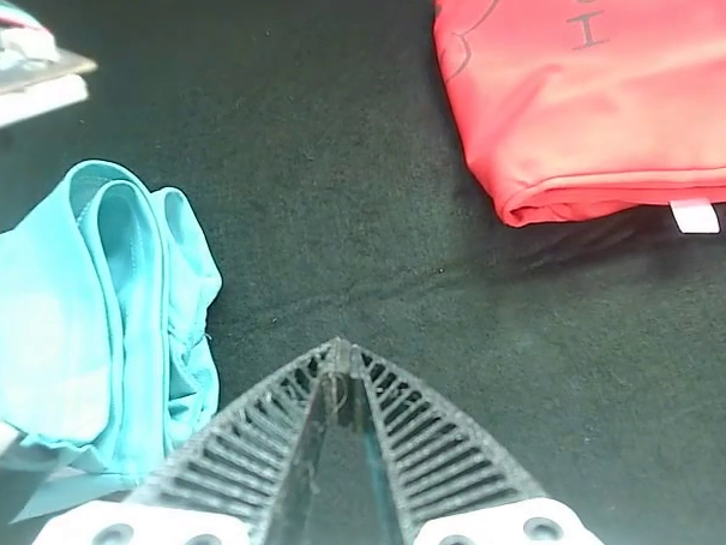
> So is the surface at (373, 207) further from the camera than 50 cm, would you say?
No.
